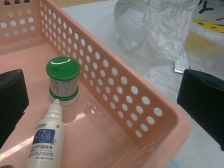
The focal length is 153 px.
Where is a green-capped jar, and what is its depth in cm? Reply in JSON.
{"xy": [63, 81], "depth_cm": 16.8}
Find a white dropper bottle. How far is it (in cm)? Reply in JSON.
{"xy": [47, 136], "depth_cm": 14.8}
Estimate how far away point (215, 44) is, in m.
0.367
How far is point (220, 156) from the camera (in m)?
0.192
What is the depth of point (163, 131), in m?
0.133
